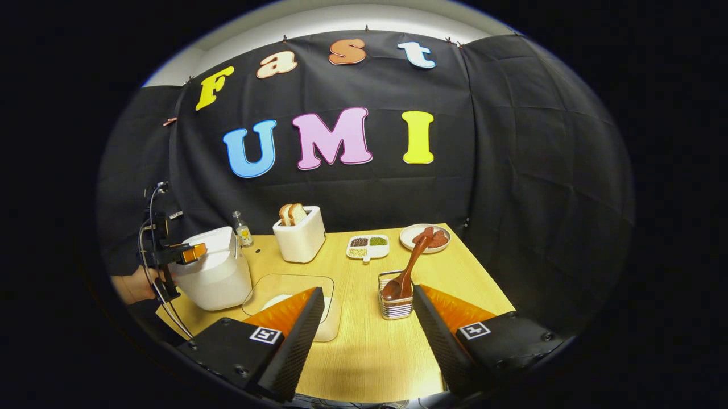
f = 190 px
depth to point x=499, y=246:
73.4 centimeters
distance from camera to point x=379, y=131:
75.6 centimeters
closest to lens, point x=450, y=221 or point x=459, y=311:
point x=459, y=311
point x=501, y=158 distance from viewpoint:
67.0 centimeters
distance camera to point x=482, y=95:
63.1 centimeters
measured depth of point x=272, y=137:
73.3 centimeters
